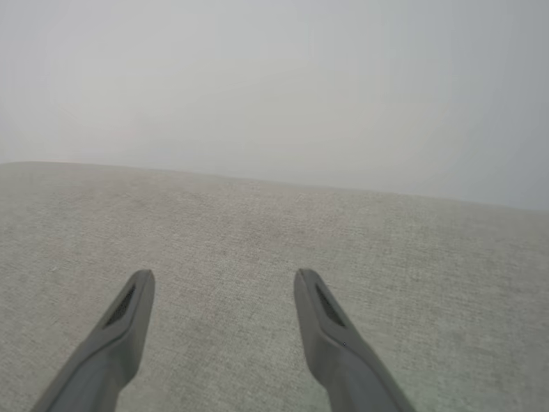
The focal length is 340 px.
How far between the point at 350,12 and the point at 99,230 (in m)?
0.310

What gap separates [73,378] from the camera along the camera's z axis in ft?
0.233

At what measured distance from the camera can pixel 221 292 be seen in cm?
19.4

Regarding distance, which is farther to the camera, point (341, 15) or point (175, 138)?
point (175, 138)

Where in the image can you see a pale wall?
(216, 74)

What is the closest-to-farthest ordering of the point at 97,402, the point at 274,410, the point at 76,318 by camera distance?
1. the point at 97,402
2. the point at 274,410
3. the point at 76,318

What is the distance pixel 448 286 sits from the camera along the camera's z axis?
0.649 feet

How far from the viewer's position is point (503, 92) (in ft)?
1.162

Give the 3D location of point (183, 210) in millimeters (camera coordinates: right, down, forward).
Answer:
(-76, 4, 278)

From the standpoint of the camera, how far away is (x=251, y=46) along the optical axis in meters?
0.390

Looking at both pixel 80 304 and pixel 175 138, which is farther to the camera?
pixel 175 138

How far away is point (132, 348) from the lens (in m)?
0.088

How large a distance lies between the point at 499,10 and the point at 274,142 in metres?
0.240

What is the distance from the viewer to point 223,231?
0.249 m

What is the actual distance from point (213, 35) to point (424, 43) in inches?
8.57

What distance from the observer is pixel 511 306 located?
18.5cm

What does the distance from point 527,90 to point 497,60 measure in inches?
1.54

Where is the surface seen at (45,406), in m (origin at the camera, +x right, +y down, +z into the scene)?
(-0.047, 0.042, 0.062)
